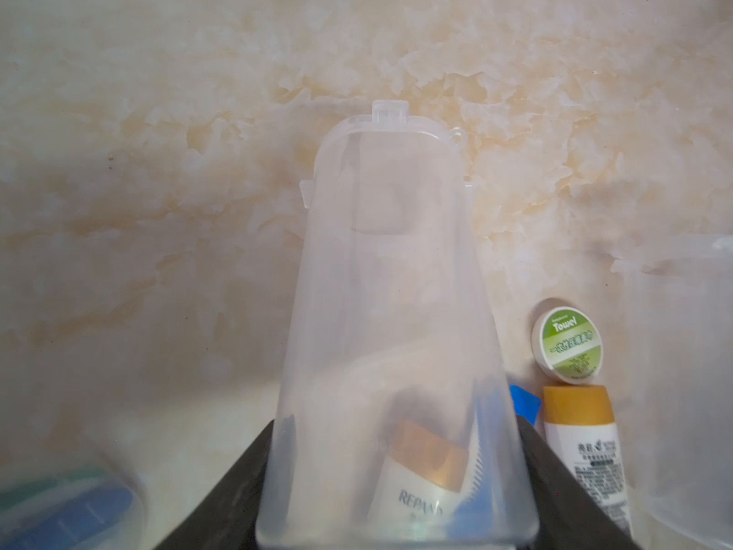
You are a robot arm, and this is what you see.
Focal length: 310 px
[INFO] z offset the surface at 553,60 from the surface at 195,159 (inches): 2.5
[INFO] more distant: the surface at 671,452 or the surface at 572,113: surface at 572,113
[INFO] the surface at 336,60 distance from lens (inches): 9.0
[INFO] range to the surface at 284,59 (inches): 8.8
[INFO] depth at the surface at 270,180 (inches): 7.9
